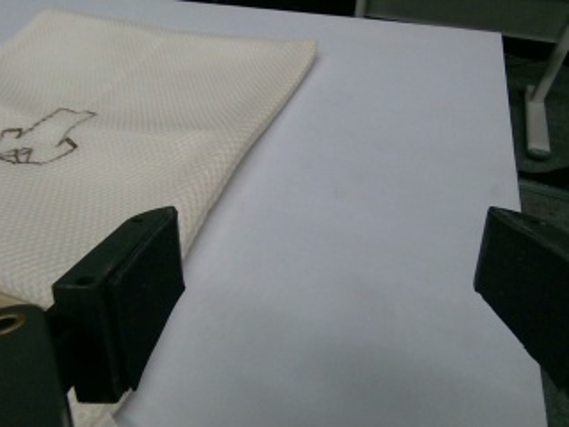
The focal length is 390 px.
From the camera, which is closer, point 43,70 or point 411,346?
point 411,346

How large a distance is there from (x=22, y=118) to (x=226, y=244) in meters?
0.197

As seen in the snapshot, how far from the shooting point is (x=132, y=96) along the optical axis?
0.300 metres

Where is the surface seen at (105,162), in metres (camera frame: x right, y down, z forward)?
(-0.113, -0.032, 0.246)

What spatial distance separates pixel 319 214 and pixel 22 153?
19.8 cm

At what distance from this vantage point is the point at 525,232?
8.0 centimetres

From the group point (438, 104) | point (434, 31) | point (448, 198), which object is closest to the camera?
point (448, 198)

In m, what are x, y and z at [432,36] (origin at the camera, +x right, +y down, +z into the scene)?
(0.144, -0.172, 0.369)

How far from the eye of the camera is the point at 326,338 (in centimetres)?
16.7

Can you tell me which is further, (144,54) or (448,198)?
(144,54)

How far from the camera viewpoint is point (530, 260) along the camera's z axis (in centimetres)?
7.9

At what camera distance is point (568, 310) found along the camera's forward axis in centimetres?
7.0

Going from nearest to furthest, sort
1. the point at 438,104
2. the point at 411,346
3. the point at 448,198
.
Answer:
the point at 411,346 → the point at 448,198 → the point at 438,104

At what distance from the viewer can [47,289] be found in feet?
0.591

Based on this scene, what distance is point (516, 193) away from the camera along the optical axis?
0.733ft

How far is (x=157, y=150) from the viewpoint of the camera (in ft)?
0.827

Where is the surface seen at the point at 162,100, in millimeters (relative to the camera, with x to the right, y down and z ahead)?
(-92, -85, 294)

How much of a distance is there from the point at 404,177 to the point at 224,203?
109mm

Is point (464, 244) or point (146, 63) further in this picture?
point (146, 63)

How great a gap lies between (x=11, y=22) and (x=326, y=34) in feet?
1.081

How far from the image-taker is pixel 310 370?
0.158 m

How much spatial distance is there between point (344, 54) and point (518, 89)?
1.234 meters

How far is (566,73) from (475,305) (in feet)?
5.450
